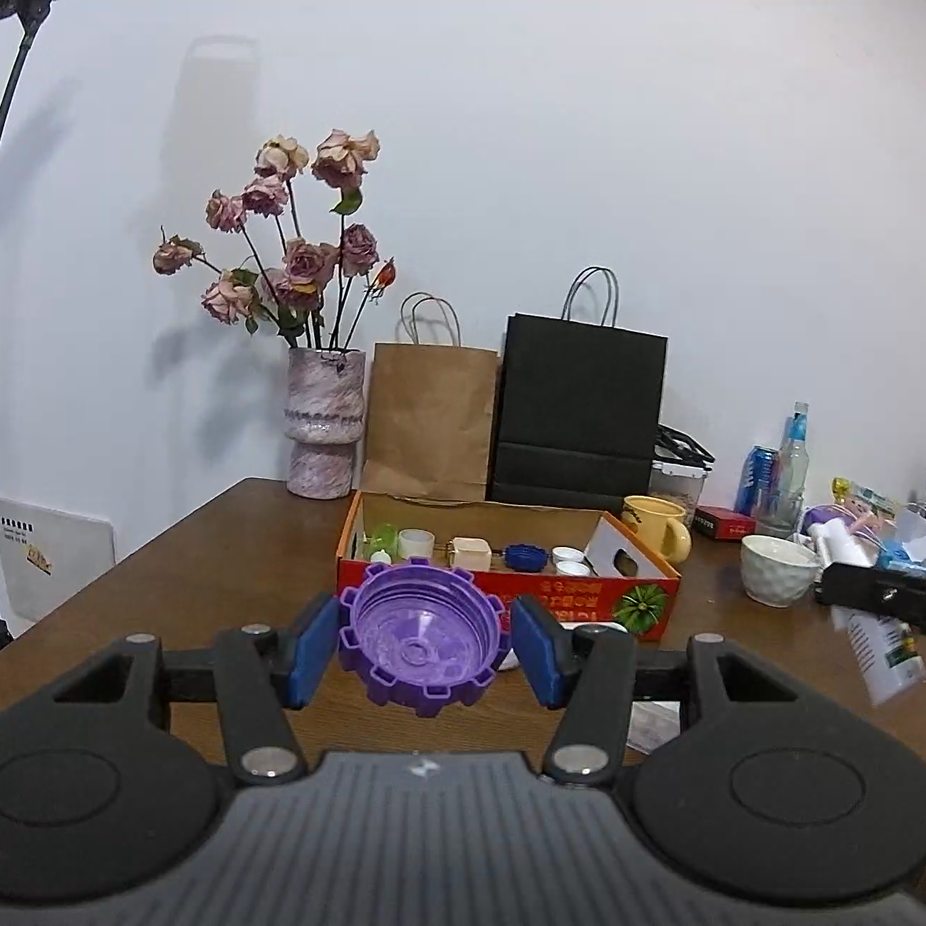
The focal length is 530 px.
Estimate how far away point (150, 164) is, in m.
0.844
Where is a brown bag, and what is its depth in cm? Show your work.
Position in the image: (431, 393)
Endpoints: (370, 390), (494, 402)
Apparent size = √((494 − 370)² + (402 − 390)²) = 125 px
Physical size ≈ 20.9 cm
Depth = focal length × physical size ÷ apparent size = 530 × 20.9 ÷ 125 = 88.6 cm
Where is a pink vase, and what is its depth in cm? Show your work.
Position in the image: (324, 413)
Endpoints: (285, 422), (363, 426)
Apparent size = √((363 − 285)² + (426 − 422)²) = 78 px
Physical size ≈ 12.5 cm
Depth = focal length × physical size ÷ apparent size = 530 × 12.5 ÷ 78 = 84.9 cm
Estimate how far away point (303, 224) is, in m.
0.863
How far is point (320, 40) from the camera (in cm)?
76.9
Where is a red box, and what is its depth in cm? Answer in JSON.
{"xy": [637, 596], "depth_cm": 47.2}
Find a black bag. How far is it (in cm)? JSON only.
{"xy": [581, 390], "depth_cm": 79.3}
